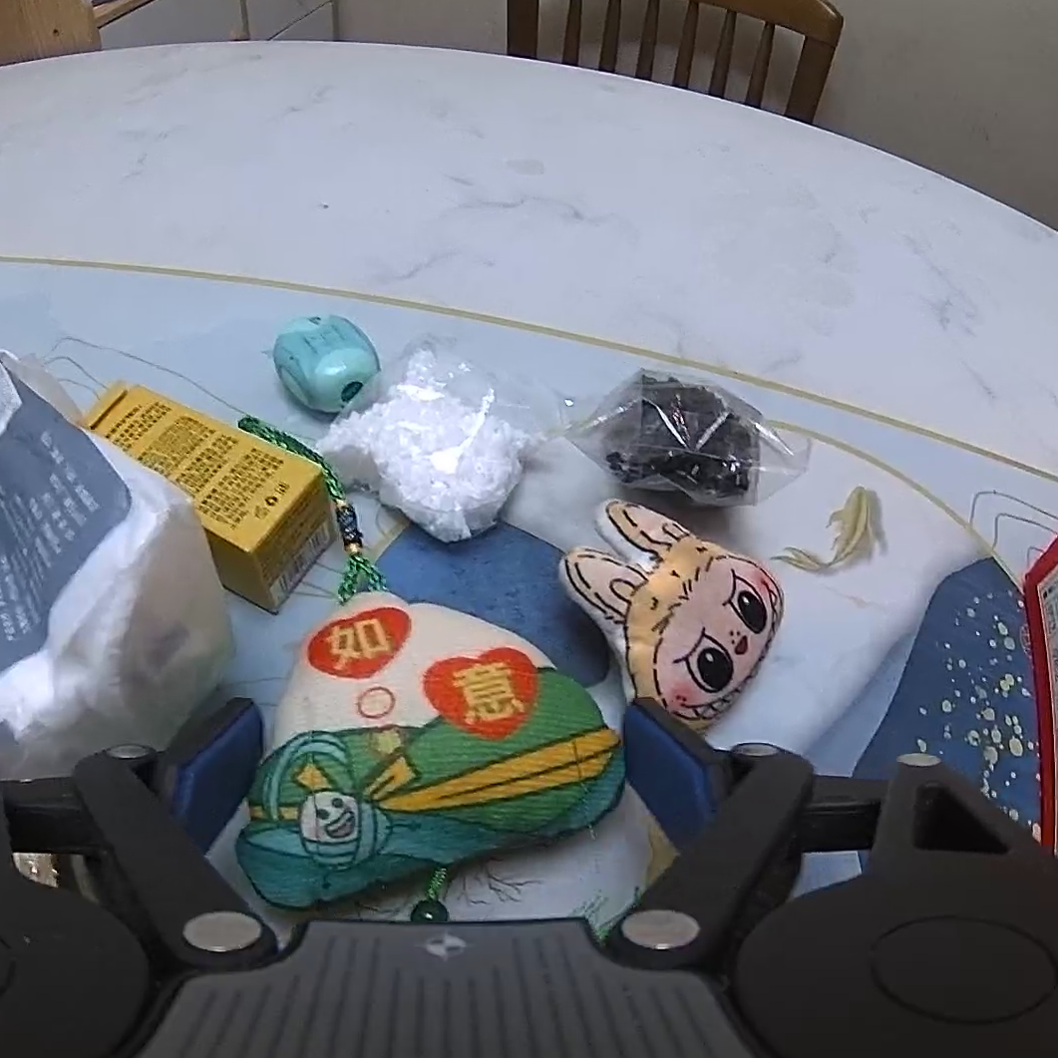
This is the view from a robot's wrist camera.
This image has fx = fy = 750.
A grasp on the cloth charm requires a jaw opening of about 6.1 centimeters.
